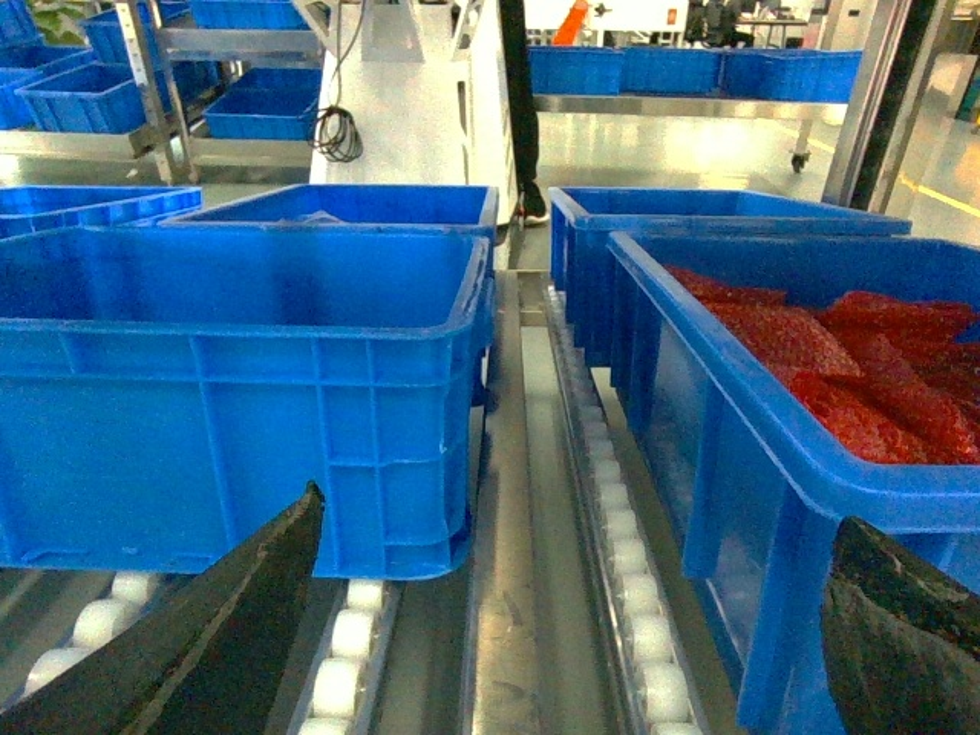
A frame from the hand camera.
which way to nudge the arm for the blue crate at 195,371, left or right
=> left
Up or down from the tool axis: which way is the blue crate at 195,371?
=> down
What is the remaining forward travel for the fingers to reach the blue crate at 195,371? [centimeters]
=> 19.6
